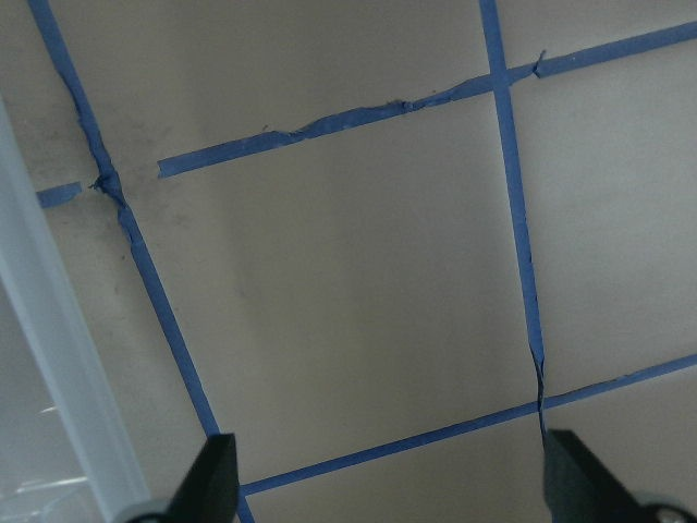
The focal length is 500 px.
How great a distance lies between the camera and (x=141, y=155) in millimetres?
294

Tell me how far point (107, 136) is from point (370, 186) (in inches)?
6.18

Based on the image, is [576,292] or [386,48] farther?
[576,292]

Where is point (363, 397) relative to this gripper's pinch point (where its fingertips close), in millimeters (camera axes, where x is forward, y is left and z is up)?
(204, 5, -40)

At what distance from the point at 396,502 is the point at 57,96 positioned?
0.366 metres

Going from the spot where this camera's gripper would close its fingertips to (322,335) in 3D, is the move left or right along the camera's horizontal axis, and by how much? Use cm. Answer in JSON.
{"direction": "left", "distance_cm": 3.3}

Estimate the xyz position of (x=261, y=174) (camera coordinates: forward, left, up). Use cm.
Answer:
(30.6, 5.7, 5.1)

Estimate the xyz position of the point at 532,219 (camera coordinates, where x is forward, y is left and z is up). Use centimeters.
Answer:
(33.6, -11.8, 2.6)

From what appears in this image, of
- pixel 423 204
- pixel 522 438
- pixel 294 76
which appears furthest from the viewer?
pixel 522 438

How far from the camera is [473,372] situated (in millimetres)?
368

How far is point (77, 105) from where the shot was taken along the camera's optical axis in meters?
0.282

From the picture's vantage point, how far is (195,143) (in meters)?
0.296

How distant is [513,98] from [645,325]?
0.200 meters

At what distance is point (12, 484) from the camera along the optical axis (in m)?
0.350

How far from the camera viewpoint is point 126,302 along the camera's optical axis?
1.051ft

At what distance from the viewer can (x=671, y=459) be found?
418 millimetres

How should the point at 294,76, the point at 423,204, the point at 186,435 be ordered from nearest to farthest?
the point at 294,76 < the point at 423,204 < the point at 186,435

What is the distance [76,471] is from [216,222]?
20.9 centimetres

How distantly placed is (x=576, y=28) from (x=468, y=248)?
148mm

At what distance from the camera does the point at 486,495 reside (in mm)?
405

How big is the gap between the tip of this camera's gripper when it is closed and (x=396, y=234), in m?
0.185

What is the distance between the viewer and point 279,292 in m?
0.331

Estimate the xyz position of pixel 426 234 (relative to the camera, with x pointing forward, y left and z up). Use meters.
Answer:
(0.330, -0.047, 0.015)

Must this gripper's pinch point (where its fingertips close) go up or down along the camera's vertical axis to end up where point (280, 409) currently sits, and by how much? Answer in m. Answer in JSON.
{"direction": "down", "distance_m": 0.047}

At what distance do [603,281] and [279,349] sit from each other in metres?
0.233

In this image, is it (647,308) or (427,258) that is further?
(647,308)
